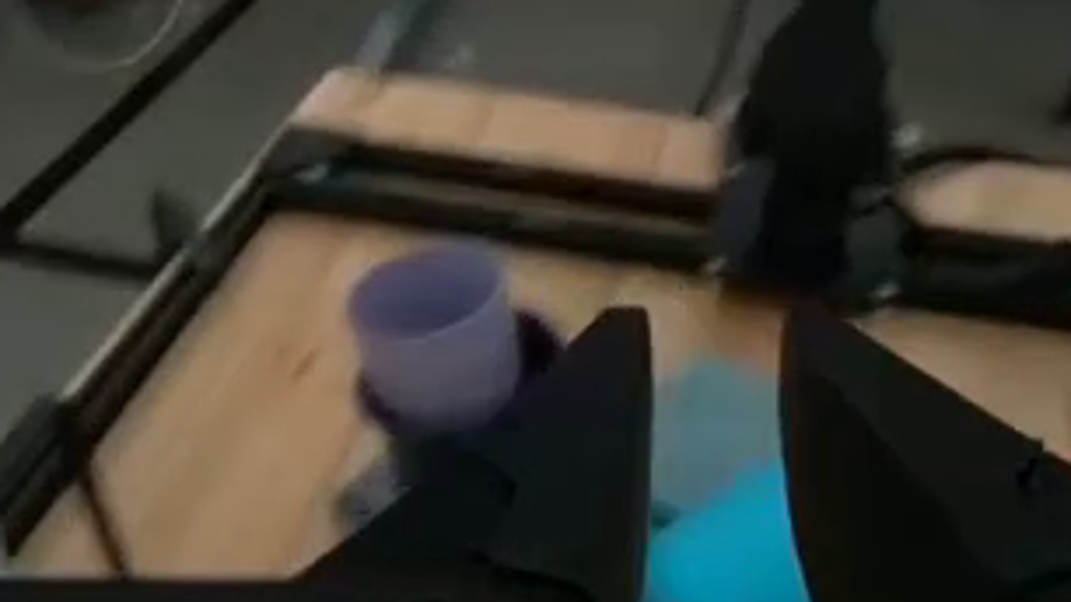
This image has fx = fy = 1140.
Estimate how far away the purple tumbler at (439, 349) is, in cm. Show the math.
Real size ≈ 8.7 cm
Endpoints: (418, 254), (457, 428)
Size in the image = √((457 − 418)² + (428 − 254)²) = 178 px
Distance = focal length × real size / size in the image = 1140 × 8.7 / 178 = 55.7 cm
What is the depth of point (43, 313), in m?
2.003
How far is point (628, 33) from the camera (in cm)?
299.9
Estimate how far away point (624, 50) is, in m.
2.903
